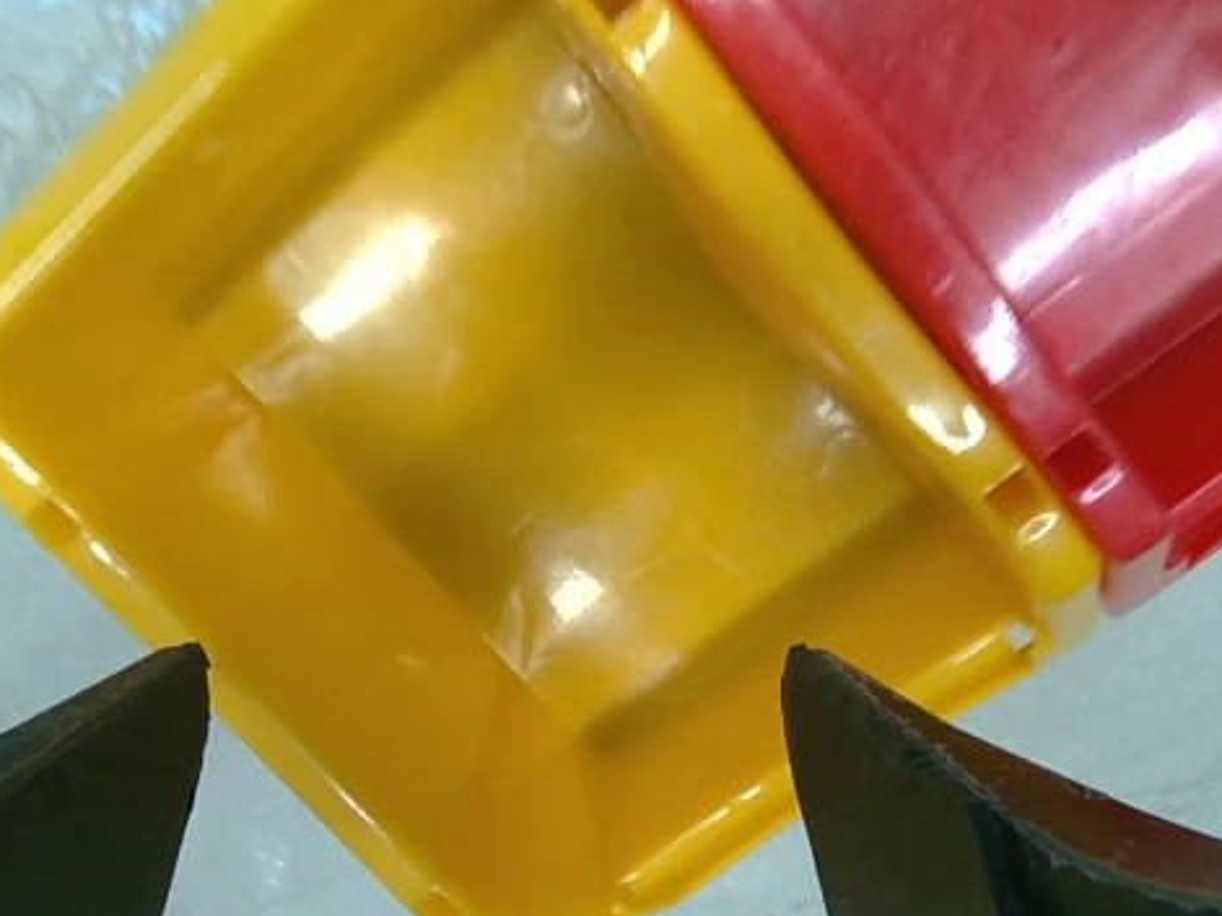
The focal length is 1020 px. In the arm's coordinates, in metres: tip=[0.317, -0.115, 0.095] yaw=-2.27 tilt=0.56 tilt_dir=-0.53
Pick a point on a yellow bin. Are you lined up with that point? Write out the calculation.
Yellow bin: at (431, 359)
Spot straight below the gripper: (547, 501)
Error right in the picture ≈ -0.025 m
Error up in the picture ≈ 0.031 m
Picture right, in the arm's axes = (cos(yaw), sin(yaw)) = (cos(-2.27), sin(-2.27)) = (-0.644, -0.765)
Picture up, in the arm's axes = (-sin(yaw), cos(yaw)) = (0.765, -0.644)
Move = error right * picture right + error up * picture up = -0.025 * (-0.644, -0.765) + 0.031 * (0.765, -0.644) = (0.040, -0.001) m
Target = tip + move = (0.317, -0.115) + (0.040, -0.001) = (0.357, -0.116) m
Length of the move = sqrt(0.040^2 + (-0.001)^2) = 0.040 m
Lined up (within 0.02 m)? 0.040 >= 0.02, so no
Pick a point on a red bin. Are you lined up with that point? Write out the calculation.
Red bin: at (1065, 86)
Spot straight below the gripper: (547, 501)
Error right in the picture ≈ 0.101 m
Error up in the picture ≈ 0.087 m
Picture right, in the arm's axes = (cos(yaw), sin(yaw)) = (cos(-2.27), sin(-2.27)) = (-0.644, -0.765)
Picture up, in the arm's axes = (-sin(yaw), cos(yaw)) = (0.765, -0.644)
Move = error right * picture right + error up * picture up = 0.101 * (-0.644, -0.765) + 0.087 * (0.765, -0.644) = (0.002, -0.133) m
Target = tip + move = (0.317, -0.115) + (0.002, -0.133) = (0.319, -0.248) m
Length of the move = sqrt(0.002^2 + (-0.133)^2) = 0.133 m
Lined up (within 0.02 m)? 0.133 >= 0.02, so no
